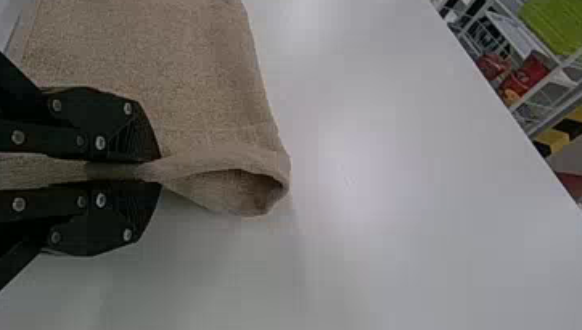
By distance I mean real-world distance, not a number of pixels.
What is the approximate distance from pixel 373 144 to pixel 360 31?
0.678ft

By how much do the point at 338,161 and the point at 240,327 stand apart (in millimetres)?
160

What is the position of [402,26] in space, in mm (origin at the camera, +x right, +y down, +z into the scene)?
(165, -204, 522)

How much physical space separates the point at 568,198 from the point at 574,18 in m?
1.259

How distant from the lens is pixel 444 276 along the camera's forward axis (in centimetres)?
26.7

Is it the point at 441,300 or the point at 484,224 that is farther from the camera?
the point at 484,224

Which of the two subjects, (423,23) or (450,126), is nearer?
(450,126)

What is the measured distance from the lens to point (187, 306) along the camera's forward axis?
7.35 inches

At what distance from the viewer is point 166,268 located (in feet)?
0.639

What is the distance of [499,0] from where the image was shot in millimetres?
1478

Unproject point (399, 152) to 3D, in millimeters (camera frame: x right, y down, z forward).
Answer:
(104, -12, 340)

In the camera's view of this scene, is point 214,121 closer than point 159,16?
Yes

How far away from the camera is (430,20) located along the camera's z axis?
57.0 cm

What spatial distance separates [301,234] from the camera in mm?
244

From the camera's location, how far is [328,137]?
1.040ft

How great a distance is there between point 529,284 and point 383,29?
35.7cm

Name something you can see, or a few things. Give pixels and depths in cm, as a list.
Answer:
- green bin (571,18): 128.4 cm

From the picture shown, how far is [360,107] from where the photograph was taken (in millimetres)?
363
